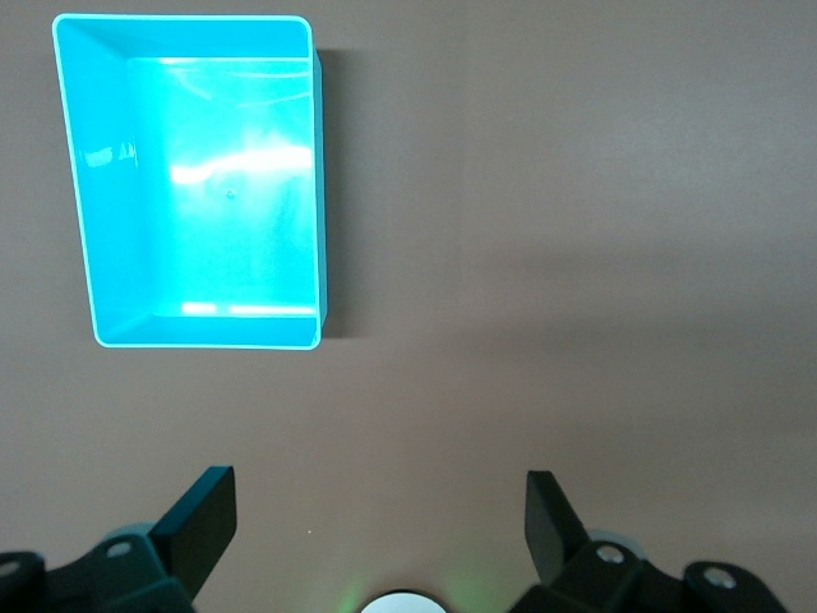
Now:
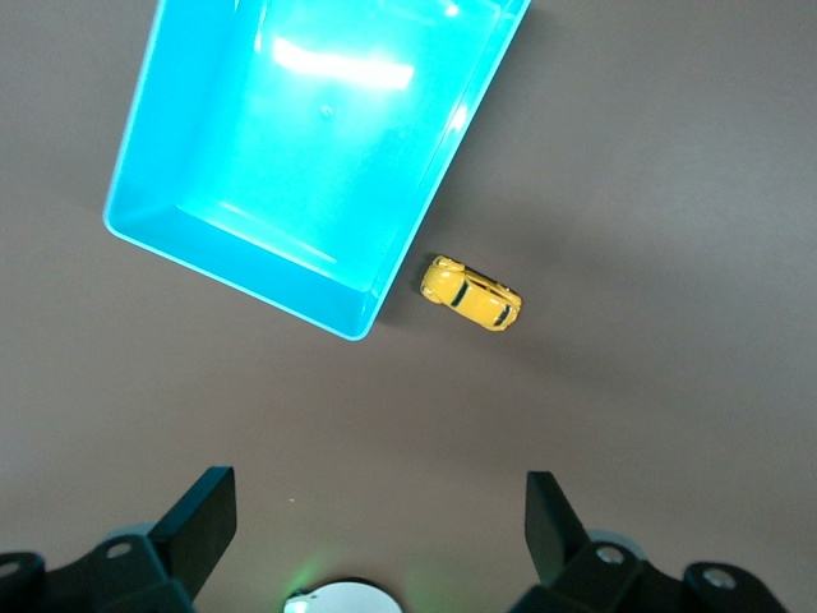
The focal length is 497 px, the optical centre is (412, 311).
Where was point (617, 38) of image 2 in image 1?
[413, 58]
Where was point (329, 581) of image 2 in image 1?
[375, 597]
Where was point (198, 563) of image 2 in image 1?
on the gripper
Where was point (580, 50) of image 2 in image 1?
[389, 77]
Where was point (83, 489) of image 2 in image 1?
hidden
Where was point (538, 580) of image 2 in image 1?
on the gripper
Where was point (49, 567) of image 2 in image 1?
on the gripper
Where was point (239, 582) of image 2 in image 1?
out of view
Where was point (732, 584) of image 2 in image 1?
on the gripper
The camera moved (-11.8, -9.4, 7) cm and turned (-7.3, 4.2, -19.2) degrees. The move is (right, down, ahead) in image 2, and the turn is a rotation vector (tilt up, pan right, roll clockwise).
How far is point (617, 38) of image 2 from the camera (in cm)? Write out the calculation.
Same point in image 1: (413, 58)
Lens distortion: small
Without the rotation = (413, 58) rotated by (7.3, -4.2, 19.2) degrees = (476, -16)
Shift in x = 476 − 617 = -141 px
Pixels from centre = 476 − 412 = 64 px
Depth = (focal length × move right − pixels from centre × move ahead) ÷ shift = (497 × (-11.8) − 64 × 7) ÷ (-141) = (-5864.6 − 448) ÷ (-141) = -6312.6 ÷ (-141) = 44.8 cm
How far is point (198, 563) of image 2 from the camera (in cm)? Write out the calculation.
Same point in image 1: it moves with the camera, so can't triangulate
Estimated depth ≈ 12.8 cm
